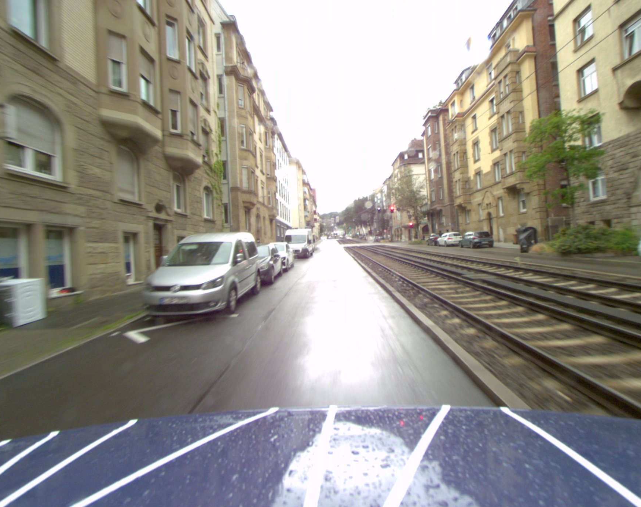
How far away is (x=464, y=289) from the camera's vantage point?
9472mm

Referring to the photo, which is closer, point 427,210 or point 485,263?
point 485,263

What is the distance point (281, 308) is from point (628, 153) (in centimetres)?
2072

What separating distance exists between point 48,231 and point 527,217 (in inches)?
1190

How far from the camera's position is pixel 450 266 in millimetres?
14856

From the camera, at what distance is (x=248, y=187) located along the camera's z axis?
2652 cm

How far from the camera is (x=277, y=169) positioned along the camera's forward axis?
4292 cm

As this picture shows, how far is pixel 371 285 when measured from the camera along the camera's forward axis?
11.3 metres

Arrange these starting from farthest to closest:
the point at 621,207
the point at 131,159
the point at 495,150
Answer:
the point at 495,150 → the point at 621,207 → the point at 131,159

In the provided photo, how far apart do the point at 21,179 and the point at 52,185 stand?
43.6 inches

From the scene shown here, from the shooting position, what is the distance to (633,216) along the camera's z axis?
16902 millimetres

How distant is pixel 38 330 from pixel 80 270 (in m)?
2.66

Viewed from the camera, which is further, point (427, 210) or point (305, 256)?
point (427, 210)

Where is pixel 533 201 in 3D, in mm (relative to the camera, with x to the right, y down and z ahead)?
(17046, -4152, 25737)

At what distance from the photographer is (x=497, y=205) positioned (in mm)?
31583

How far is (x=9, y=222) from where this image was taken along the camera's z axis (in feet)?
24.3

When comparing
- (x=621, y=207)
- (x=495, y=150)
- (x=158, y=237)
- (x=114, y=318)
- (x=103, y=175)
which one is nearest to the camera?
(x=114, y=318)

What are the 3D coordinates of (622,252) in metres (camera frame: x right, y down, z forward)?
(13.19, -0.06, 13.99)

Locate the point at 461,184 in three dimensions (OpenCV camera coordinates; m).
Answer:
(16.60, -8.12, 37.99)

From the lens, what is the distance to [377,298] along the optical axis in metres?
8.79

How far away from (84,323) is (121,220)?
4.84 metres

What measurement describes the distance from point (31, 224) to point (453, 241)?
31656 mm

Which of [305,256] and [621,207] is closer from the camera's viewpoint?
[621,207]
